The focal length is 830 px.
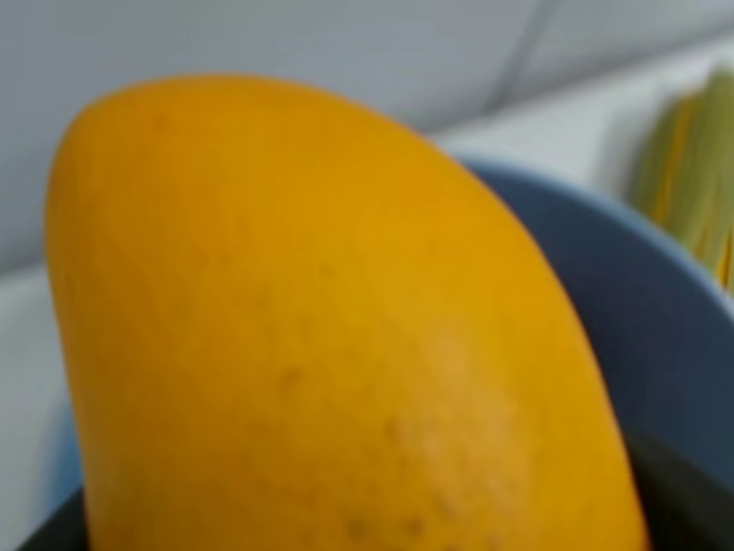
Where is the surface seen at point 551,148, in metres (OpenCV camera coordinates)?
(0.089, -0.061, 0.402)

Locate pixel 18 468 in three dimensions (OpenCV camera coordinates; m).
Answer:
(-0.109, 0.061, 0.261)

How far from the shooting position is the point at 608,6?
1.335 ft

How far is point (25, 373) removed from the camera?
0.903ft

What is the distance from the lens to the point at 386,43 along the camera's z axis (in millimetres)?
347

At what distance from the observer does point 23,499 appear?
0.843 ft

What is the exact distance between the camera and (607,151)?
1.338 ft

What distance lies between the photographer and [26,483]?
25.9 cm

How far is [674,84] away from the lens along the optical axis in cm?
43.9

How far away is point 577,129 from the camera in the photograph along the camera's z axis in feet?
1.347

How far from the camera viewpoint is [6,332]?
28.1 centimetres
